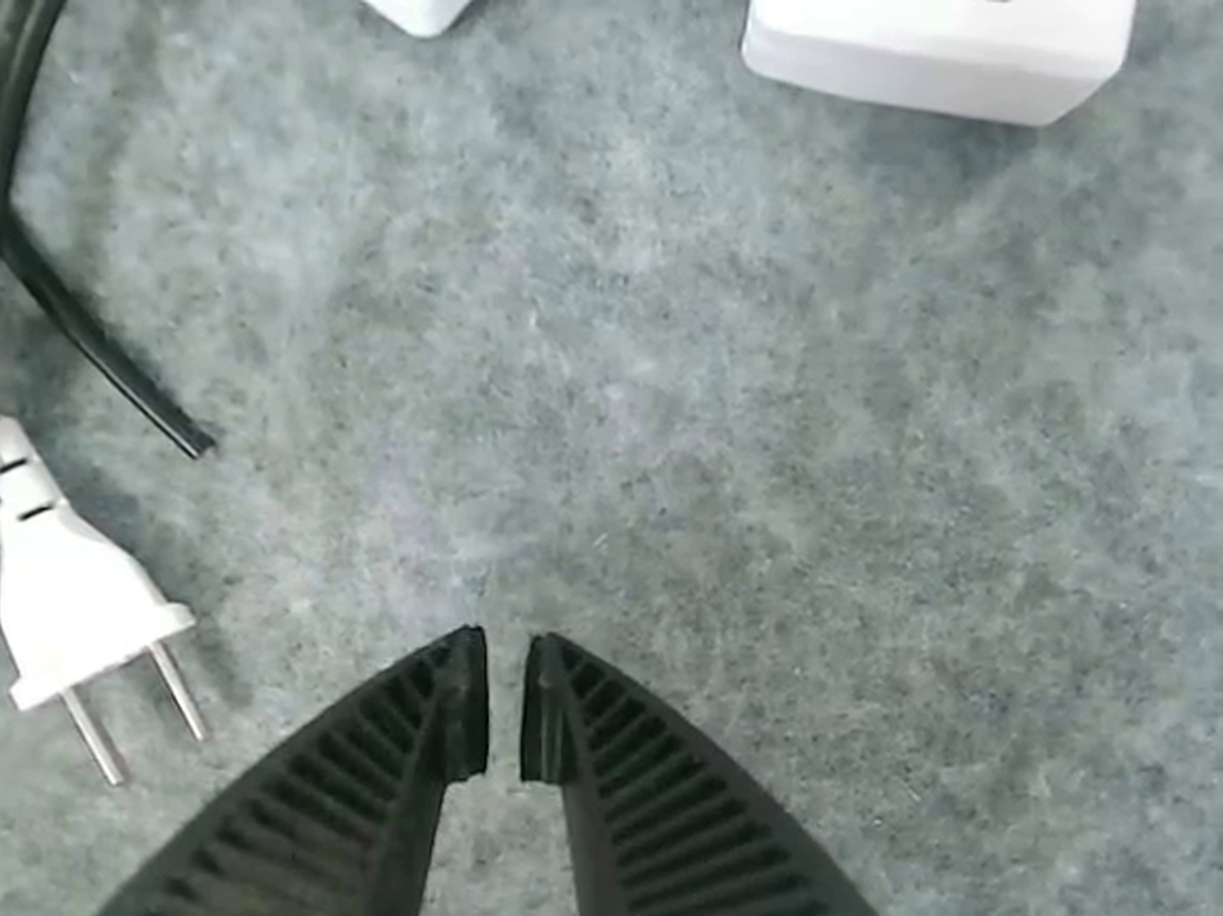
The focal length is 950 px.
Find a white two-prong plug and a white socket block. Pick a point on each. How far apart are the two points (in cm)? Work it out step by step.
White two-prong plug: at (83, 608), depth ≈ 13.2 cm
White socket block: at (1008, 62), depth ≈ 12.8 cm
Gap in the image plane ≈ 14.5 cm
Depth gap = 13.2 − 12.8 = 0.4 cm
Distance = √(gap in the image plane² + depth gap²) = √(14.5² + 0.4²) = 14.5 cm
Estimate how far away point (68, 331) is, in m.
0.137
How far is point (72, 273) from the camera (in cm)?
13.9
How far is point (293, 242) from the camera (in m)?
0.141
